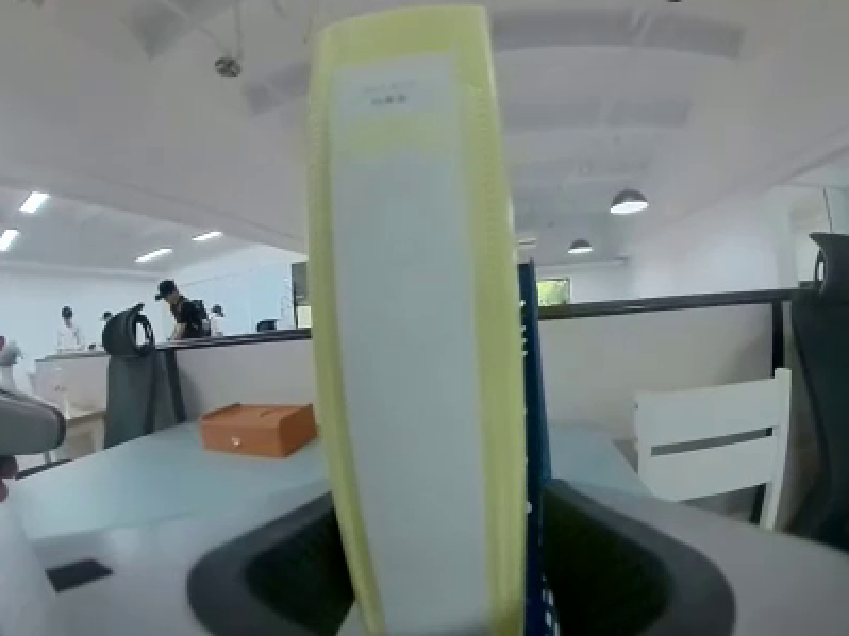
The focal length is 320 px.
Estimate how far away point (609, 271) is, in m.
5.53
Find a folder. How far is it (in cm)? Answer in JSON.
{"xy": [411, 364], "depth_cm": 6.8}
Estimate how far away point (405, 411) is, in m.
0.07
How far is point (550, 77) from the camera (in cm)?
288.2
